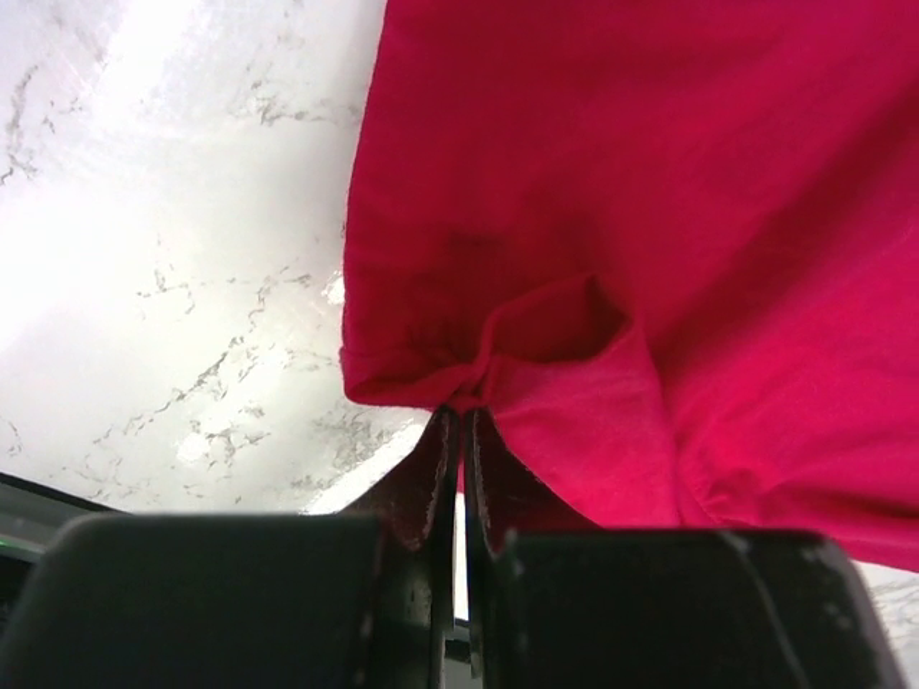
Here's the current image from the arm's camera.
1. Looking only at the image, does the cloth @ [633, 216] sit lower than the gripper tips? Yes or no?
no
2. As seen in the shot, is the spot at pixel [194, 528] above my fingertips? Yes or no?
no
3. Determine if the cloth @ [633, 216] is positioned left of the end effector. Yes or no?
no
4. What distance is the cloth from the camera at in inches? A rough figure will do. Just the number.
6
